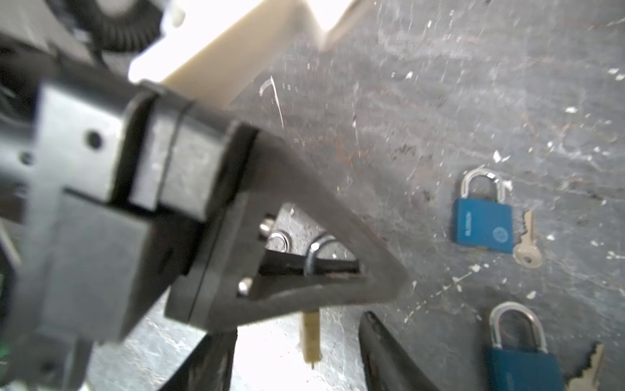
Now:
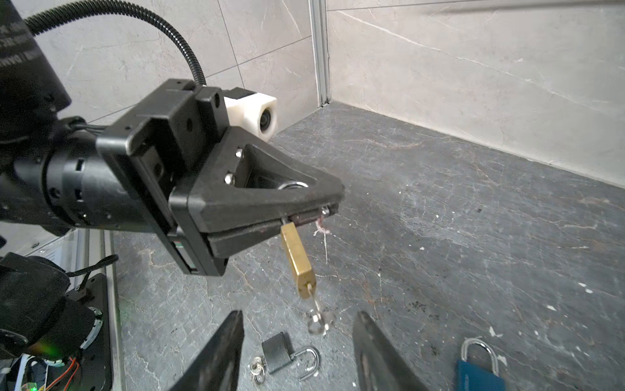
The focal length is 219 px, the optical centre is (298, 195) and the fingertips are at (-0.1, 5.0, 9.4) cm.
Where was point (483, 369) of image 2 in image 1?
[486, 199]
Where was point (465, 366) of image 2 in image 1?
[466, 203]
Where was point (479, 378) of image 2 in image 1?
[480, 211]
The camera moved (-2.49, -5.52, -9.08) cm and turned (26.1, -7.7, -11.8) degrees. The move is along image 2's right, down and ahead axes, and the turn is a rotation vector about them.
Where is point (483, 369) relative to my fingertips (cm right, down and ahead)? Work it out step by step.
In image 1: (486, 199)
Lens distortion: small
Corrected for the turn = (486, 199) rotated by (-26.1, 7.7, 11.8) degrees = (571, 377)
Parallax in x = 571 − 483 = 88 px
Pixels from centre = 571 − 298 = 273 px
Depth = (focal length × move right − pixels from centre × move ahead) / parallax = (219 × (-2.49) − 273 × (-9.08)) / 88 = (-545.31 − (-2478.84)) / 88 = 1933.53 / 88 = 22.0 cm
Right of the camera ≈ 18.7 cm
Down from the camera ≈ 16.3 cm
Offset = (right, down, depth) − fingertips = (18.7, 16.3, 22.0) − (-0.1, 5.0, 9.4) = (18.8, 11.3, 12.6) cm
Between the fingers? no
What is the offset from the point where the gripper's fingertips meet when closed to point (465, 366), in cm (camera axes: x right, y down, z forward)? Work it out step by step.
In image 1: (466, 203)
Lens distortion: small
Corrected for the turn = (466, 203) rotated by (-26.1, 7.7, 11.8) degrees = (540, 375)
Parallax in x = 540 − 465 = 75 px
Pixels from centre = 540 − 298 = 242 px
Depth = (focal length × move right − pixels from centre × move ahead) / parallax = (219 × (-2.49) − 242 × (-9.08)) / 75 = (-545.31 − (-2197.36)) / 75 = 1652.05 / 75 = 22.0 cm
Right of the camera ≈ 16.9 cm
Down from the camera ≈ 16.1 cm
Offset = (right, down, depth) − fingertips = (16.9, 16.1, 22.0) − (-0.1, 5.0, 9.4) = (17.0, 11.1, 12.6) cm
Between the fingers? no
